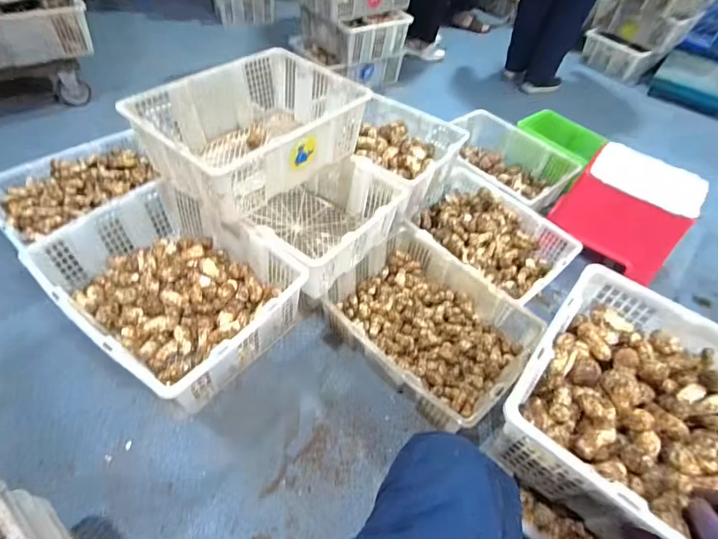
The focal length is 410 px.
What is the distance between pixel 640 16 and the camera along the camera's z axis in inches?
79.02

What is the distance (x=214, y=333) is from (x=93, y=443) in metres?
0.371

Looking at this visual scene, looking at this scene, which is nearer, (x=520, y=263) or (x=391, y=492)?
(x=391, y=492)

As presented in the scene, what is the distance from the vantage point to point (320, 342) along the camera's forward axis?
1.069 meters

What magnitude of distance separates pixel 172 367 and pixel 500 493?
0.620m

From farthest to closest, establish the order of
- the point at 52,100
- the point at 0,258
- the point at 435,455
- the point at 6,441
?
the point at 52,100 > the point at 0,258 > the point at 6,441 > the point at 435,455

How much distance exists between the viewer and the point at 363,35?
163.3 centimetres

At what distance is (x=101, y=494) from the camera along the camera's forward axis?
32.08 inches

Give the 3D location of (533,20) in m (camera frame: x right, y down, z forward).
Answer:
(0.774, -1.102, 1.833)

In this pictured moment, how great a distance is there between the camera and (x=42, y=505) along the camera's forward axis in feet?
2.101

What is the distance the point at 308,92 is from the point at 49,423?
97.5cm

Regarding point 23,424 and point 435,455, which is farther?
point 23,424

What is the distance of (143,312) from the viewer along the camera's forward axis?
34.25 inches

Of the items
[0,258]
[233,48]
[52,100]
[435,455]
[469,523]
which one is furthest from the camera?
[233,48]

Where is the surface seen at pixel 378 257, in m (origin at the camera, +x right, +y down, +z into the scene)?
(0.054, -0.032, 1.132)

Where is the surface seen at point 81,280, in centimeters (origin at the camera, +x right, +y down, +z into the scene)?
(-60.0, 2.3, 89.5)

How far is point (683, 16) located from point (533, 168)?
1.222 m

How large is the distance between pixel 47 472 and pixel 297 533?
1.694 feet

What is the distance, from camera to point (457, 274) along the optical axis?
110.6 cm

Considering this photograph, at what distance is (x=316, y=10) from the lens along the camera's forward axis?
1668mm

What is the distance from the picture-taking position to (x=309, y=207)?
1.172 m

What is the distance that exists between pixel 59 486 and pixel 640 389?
3.468 ft
